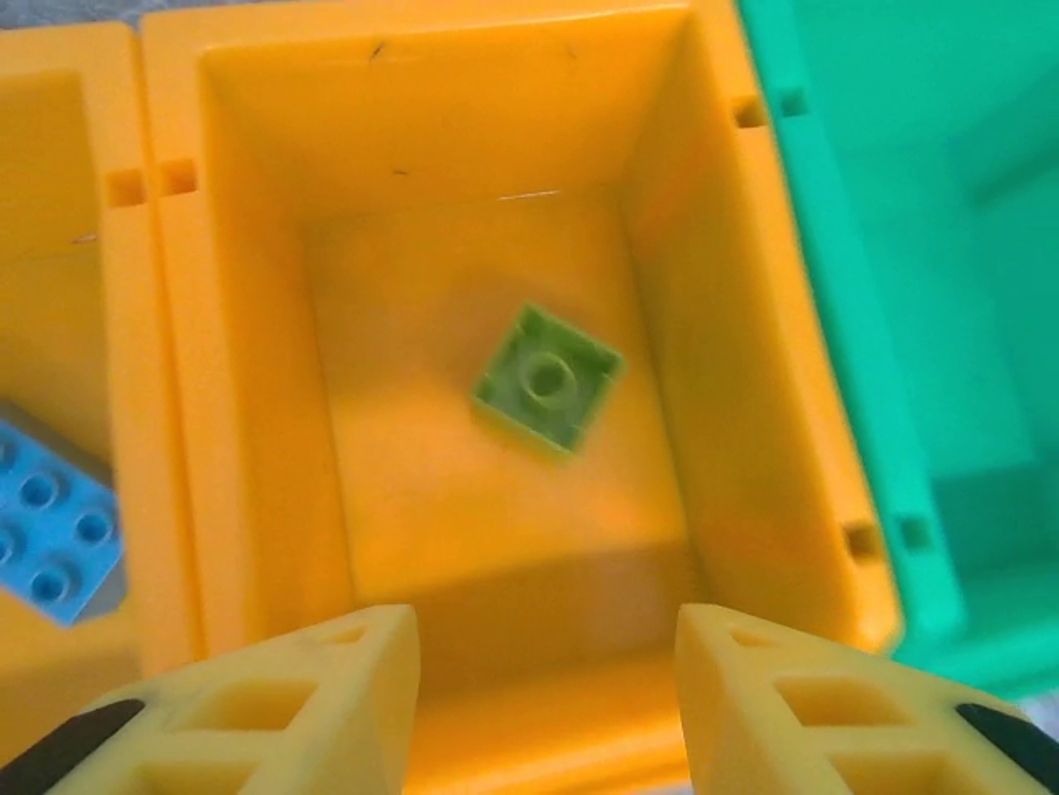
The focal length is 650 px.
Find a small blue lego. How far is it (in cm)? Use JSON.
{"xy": [60, 539], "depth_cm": 15.7}
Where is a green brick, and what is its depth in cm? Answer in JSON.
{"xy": [550, 376], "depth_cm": 17.5}
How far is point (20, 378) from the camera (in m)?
0.179
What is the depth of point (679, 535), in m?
0.191
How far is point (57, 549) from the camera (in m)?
0.157
